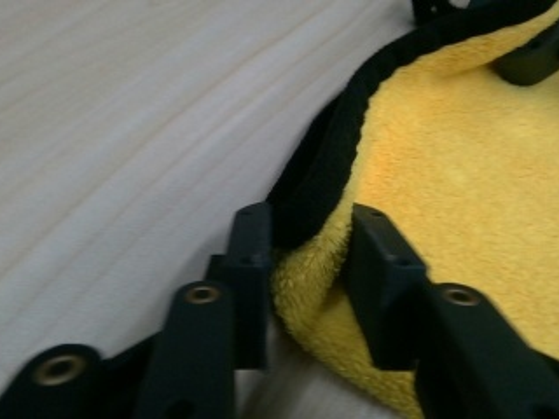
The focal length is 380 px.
Which is nearer to the camera, would you say: the towel seen at column 496, row 191 or the point at column 51, row 61?
A) the towel seen at column 496, row 191
B) the point at column 51, row 61

A) the towel seen at column 496, row 191

how much further back is the point at column 156, row 49 compared to the point at column 453, row 206
A) 2.0 centimetres
B) 2.8 centimetres
C) 5.6 centimetres
D) 3.9 centimetres

D) 3.9 centimetres

Give me the depth of the point at column 303, row 377.
A) 2.3 centimetres
B) 10.1 centimetres
C) 4.8 centimetres

B) 10.1 centimetres

The point at column 495, row 86 is how far from the camera?
A) 7.2 centimetres
B) 15.4 centimetres

B) 15.4 centimetres

what is distance of the point at column 119, row 96 to the camera
A) 13.8 centimetres
B) 28.4 centimetres
C) 6.7 centimetres
D) 58.2 centimetres

A) 13.8 centimetres

